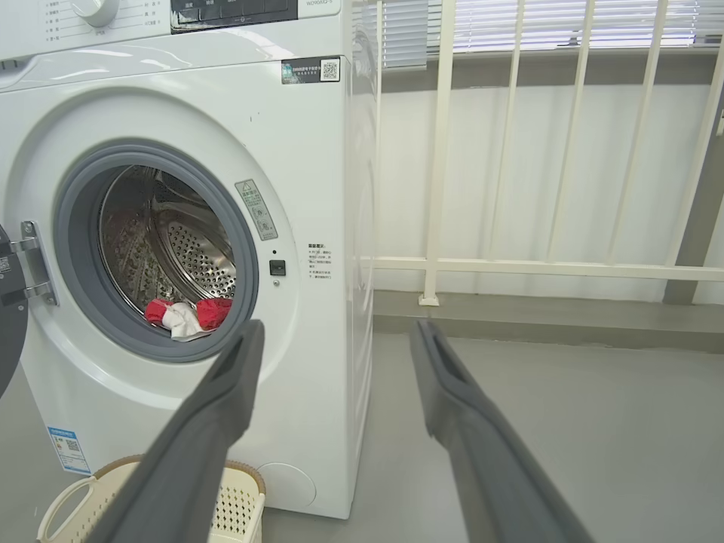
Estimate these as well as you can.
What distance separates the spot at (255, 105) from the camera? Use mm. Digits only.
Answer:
411
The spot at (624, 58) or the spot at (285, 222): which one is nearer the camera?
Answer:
spot at (285, 222)
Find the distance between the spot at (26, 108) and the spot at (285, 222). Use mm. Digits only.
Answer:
384
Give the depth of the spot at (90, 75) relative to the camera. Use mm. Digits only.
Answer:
419
